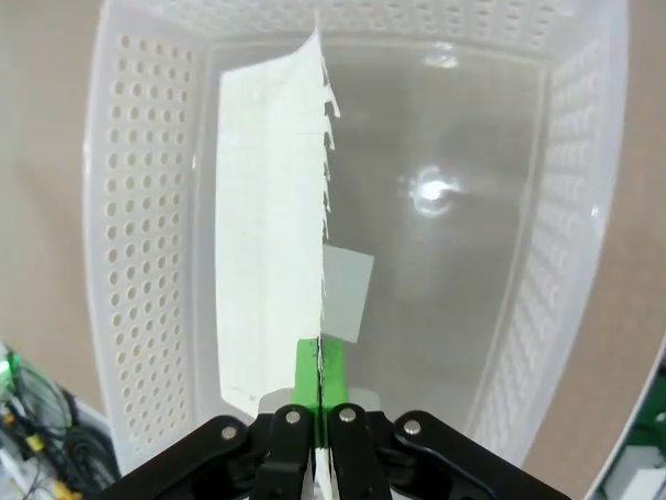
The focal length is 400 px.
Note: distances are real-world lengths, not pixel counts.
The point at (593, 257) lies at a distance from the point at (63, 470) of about 1010 mm.
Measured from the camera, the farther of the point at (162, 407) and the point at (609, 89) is the point at (162, 407).
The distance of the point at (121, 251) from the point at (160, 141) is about 63 mm.
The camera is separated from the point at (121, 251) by 188 mm.
